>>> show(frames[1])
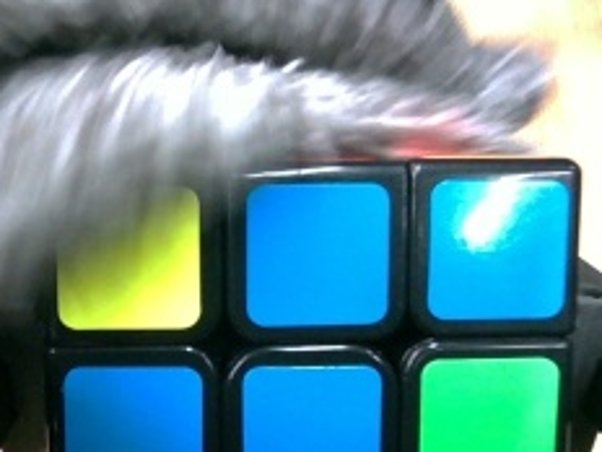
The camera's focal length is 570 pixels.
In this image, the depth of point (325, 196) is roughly 6.7 cm.
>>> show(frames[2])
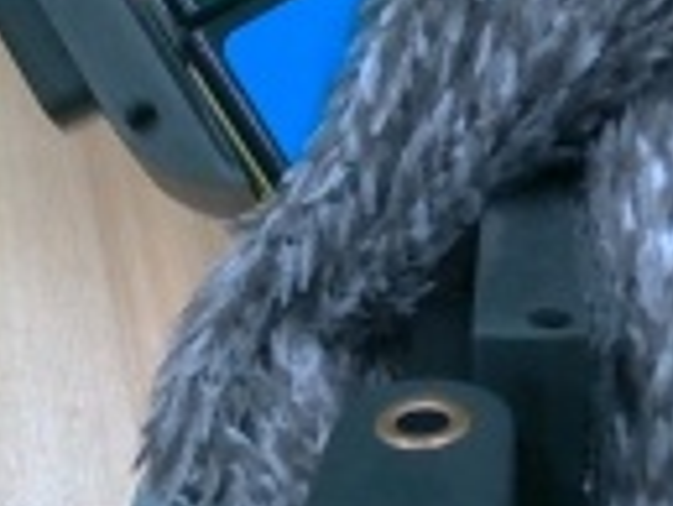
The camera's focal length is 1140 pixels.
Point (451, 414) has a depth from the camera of 6.7 cm.
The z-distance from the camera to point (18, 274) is 25.7 cm.
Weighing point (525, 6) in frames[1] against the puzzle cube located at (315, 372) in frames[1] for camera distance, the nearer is the puzzle cube located at (315, 372) in frames[1].
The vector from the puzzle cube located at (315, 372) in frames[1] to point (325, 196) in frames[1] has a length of 2.2 cm.
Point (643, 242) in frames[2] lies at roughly 8.0 cm from the camera.
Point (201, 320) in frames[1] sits 6.8 cm from the camera.
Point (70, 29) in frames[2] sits 11.9 cm from the camera.
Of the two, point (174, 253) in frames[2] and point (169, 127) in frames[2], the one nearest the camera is point (169, 127) in frames[2].
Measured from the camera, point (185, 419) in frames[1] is 6.8 cm away.
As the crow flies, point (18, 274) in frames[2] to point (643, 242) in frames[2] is 19.8 cm.
